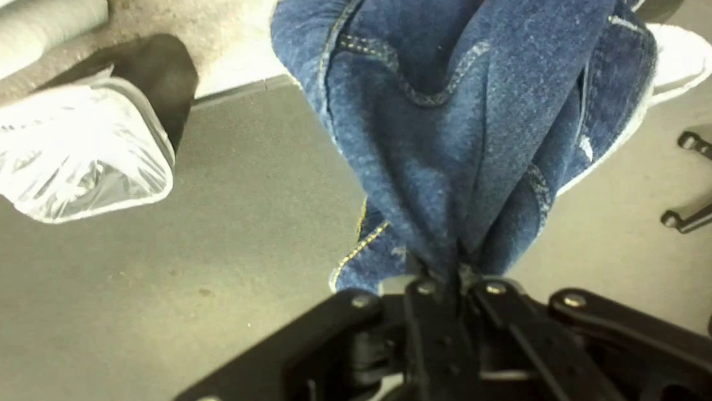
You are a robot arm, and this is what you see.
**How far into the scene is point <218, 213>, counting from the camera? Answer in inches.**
70.2 in

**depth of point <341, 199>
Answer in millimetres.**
1769 mm

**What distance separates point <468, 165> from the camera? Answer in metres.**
0.155 m

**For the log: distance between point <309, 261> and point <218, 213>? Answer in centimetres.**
42.4 cm

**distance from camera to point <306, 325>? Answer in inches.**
4.3 in

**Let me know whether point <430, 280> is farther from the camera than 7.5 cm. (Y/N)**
Y

